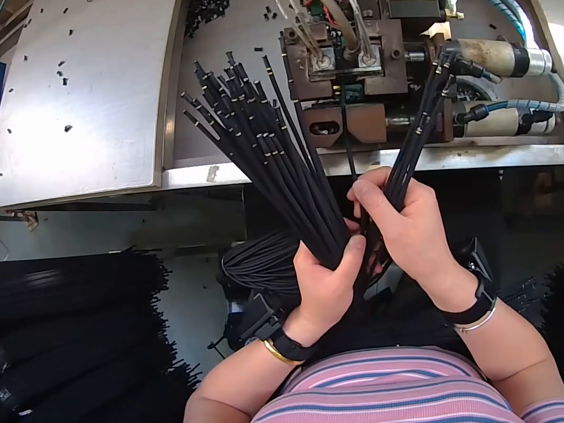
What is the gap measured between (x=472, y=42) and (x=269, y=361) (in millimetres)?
405

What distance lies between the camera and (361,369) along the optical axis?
341mm

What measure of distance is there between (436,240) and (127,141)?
375mm

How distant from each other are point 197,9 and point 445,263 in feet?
1.829

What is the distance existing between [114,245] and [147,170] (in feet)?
3.272

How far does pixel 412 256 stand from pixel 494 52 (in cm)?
20.4

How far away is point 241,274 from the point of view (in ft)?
1.650

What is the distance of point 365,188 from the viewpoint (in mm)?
272

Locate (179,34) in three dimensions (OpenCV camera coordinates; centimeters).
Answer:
(-15.8, -25.2, 39.8)

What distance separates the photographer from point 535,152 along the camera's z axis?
269mm

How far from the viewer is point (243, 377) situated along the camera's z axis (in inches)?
13.65

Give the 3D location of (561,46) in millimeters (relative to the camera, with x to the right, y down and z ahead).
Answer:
(344, -209, 245)

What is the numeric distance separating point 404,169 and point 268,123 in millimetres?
118

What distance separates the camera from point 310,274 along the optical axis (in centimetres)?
31.8

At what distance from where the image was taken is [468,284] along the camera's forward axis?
0.260 metres

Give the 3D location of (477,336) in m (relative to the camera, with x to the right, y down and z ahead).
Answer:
(0.202, 0.138, 0.276)

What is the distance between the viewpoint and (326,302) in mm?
311

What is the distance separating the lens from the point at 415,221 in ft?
0.842
